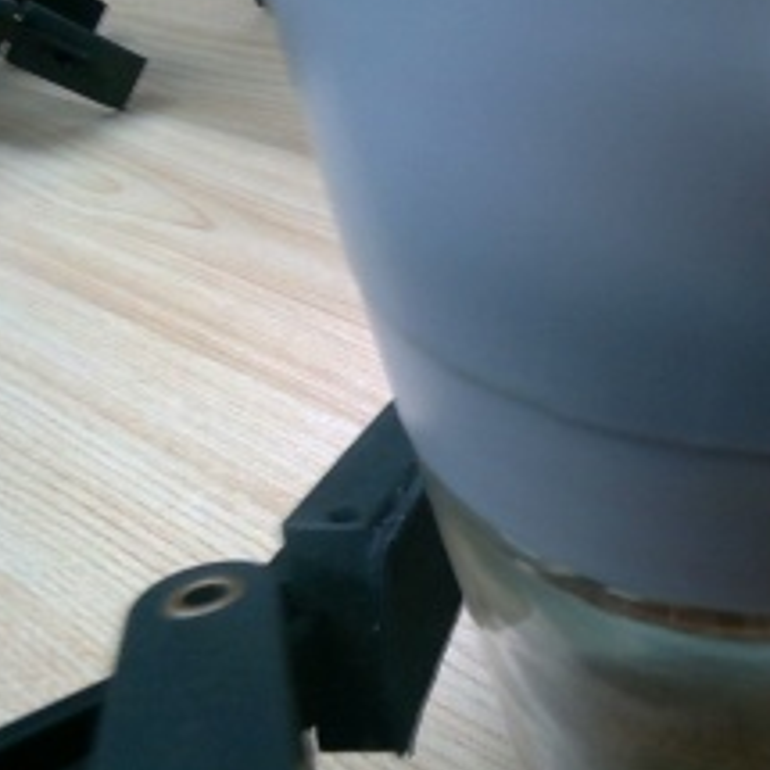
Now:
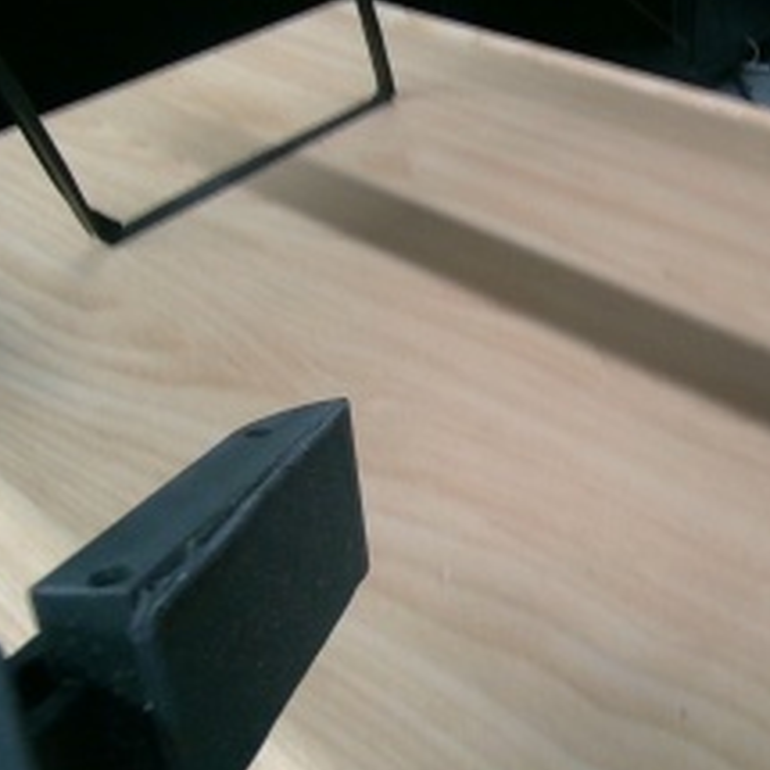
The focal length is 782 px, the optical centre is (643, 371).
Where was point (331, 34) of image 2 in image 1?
out of view
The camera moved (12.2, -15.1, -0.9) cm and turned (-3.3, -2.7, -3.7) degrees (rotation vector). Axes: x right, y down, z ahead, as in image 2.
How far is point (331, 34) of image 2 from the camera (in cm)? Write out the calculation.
In image 1: out of view, so can't triangulate
Estimated depth ≈ 60.5 cm
